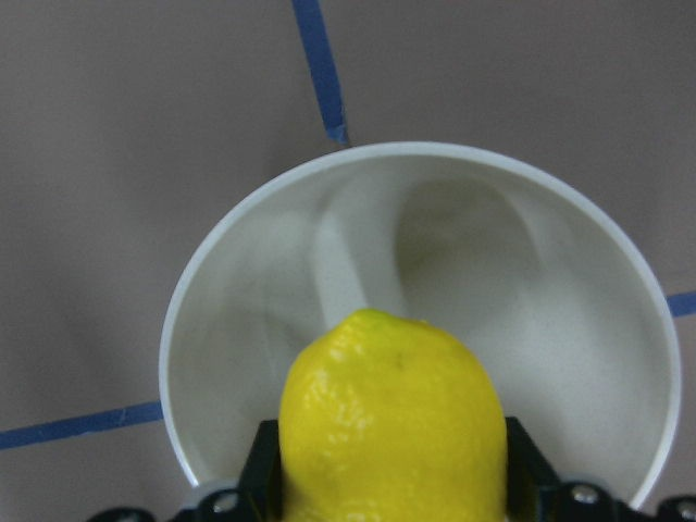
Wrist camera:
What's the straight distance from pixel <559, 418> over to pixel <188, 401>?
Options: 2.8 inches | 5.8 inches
5.8 inches

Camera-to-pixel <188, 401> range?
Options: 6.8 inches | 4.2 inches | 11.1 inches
6.8 inches

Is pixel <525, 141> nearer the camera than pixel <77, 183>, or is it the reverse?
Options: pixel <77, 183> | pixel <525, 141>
pixel <525, 141>

